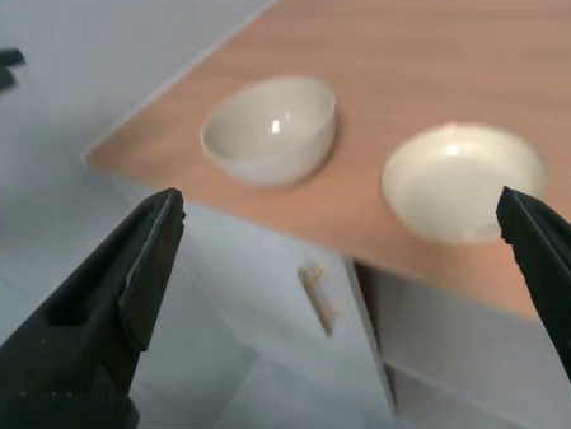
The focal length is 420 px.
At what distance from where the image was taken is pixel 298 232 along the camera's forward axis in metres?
0.405

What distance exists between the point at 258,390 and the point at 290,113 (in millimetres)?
837

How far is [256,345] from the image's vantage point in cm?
108.0

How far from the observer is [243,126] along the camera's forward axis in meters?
0.502

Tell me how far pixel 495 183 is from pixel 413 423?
2.355 ft

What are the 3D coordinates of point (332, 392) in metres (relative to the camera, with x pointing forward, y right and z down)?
(1.015, 0.117, 0.438)

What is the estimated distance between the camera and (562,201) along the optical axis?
1.066 feet

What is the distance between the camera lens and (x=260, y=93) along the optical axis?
0.505 m

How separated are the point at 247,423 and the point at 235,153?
33.14 inches

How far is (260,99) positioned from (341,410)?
799 mm

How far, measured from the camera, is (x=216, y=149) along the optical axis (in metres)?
0.453

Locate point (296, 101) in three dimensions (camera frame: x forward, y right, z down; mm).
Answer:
(497, 14, -136)

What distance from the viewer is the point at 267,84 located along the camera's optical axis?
501 millimetres

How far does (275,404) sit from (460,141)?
0.888 meters

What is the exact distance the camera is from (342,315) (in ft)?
1.834

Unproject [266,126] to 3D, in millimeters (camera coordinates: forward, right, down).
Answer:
(512, -23, -108)

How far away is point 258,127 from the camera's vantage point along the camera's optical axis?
0.510 metres

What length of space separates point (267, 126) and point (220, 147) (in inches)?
2.97
